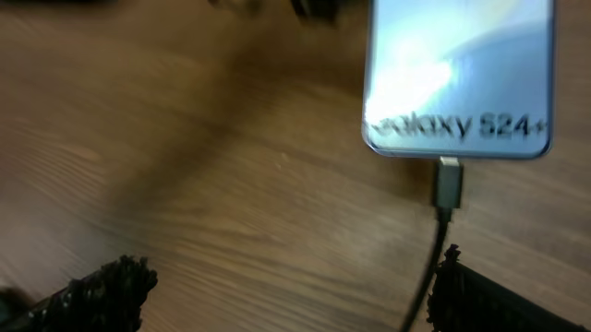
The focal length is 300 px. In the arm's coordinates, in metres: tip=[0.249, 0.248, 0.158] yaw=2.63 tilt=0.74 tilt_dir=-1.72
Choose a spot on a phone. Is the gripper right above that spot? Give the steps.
Phone: at (458, 100)
Where the gripper would land: (355, 254)
Error right in the image ≈ 0.062 m
Error up in the image ≈ 0.068 m
Image right, in the arm's axes = (cos(yaw), sin(yaw)) = (cos(2.63), sin(2.63)) = (-0.872, 0.490)
Image up, in the arm's axes = (-sin(yaw), cos(yaw)) = (-0.490, -0.872)
Move = error right · image right + error up · image up = 0.062 · (-0.872, 0.490) + 0.068 · (-0.490, -0.872) = (-0.087, -0.029) m
Goal = tip + move = (0.249, 0.248) + (-0.087, -0.029) = (0.162, 0.219) m
Length of the move = √((-0.087)² + (-0.029)²) = 0.092 m
Lined up (within 0.02 m)? 0.092 ≥ 0.02, so no
